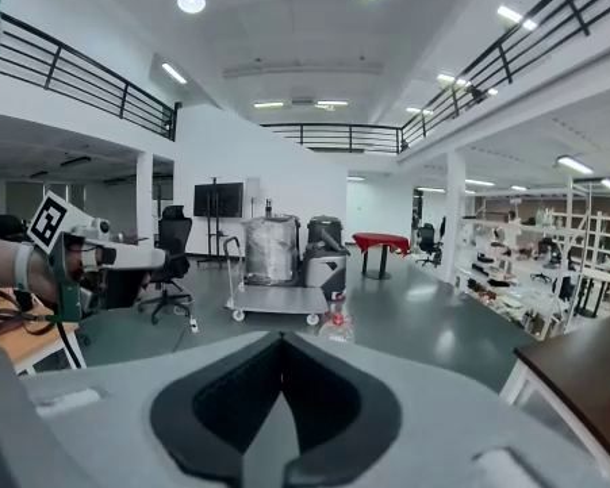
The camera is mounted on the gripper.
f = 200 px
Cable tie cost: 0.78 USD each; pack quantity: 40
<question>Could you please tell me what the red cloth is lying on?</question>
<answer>A table</answer>
<question>So how far away from us is the spot at pixel (x=291, y=42) in this picture? Measure in m. Leave out the unit.</question>
<answer>4.43</answer>
<question>Need depth of the point at pixel (x=338, y=318) from the camera. Measure in m. Leave out the unit.</question>
<answer>1.33</answer>
<question>how far away is the spot at pixel (x=394, y=219) from the camera in this shot
Measure in m. Leave out the unit.</question>
<answer>6.67</answer>
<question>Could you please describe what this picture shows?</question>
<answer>A wide-angle view from a gripper shows a large white-walled workspace with a grey-green floor, office chairs, a cart, tables, shelves and an upper level with black railings.</answer>
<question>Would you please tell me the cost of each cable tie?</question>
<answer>0.78 USD</answer>
<question>please estimate depth for the spot at pixel (x=149, y=338)
Measure in m. Leave out the unit.</question>
<answer>1.49</answer>
